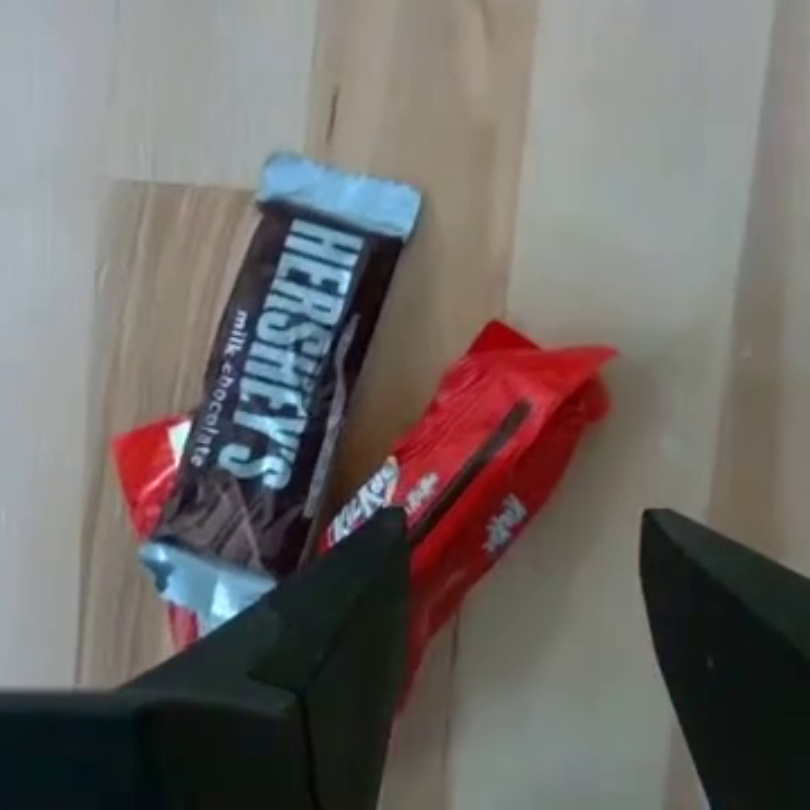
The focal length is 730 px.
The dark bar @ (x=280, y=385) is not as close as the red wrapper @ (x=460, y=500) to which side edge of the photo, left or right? right
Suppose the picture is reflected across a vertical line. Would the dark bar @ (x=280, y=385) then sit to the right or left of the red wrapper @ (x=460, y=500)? right
